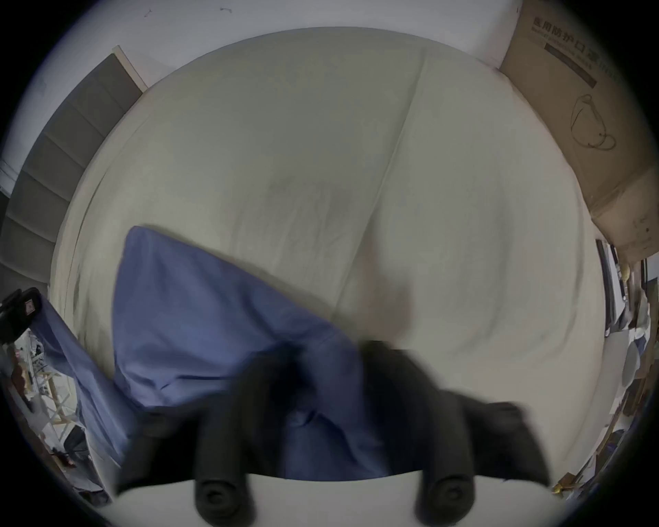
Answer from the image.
How far away from the viewer does point [218, 117] sit? 6.2 inches.
How far from the camera would you say point [255, 184] is? 5.0 inches.
What's the range from the camera to point [276, 202]? 4.8 inches.
Give me the depth of point [461, 159]. 4.9 inches.
Order point [362, 137] and point [390, 293] by distance to the camera: which is closest? Point [390, 293].
How far from the camera would you say point [413, 245] is? 4.3 inches.
Using depth, how far is point [461, 159] from point [218, 117]? 9.9 inches.
Length of the straight line joining point [255, 184] and point [276, 202]? 1.0 inches.
